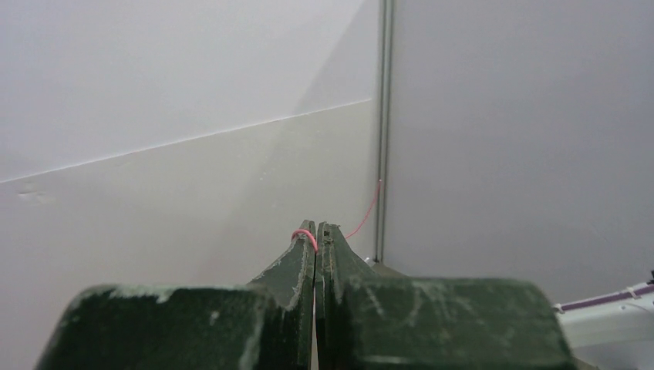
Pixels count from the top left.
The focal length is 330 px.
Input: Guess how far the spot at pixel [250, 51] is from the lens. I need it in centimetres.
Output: 66.3 centimetres.
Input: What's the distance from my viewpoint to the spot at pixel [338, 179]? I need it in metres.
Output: 0.968 metres, roughly.
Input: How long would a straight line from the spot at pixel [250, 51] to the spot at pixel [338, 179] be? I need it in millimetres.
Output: I get 436 millimetres.
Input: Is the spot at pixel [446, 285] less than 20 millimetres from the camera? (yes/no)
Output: no
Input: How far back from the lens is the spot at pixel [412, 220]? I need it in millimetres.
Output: Maybe 1090 millimetres.
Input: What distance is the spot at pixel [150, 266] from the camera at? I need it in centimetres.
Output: Maybe 62.1 centimetres.
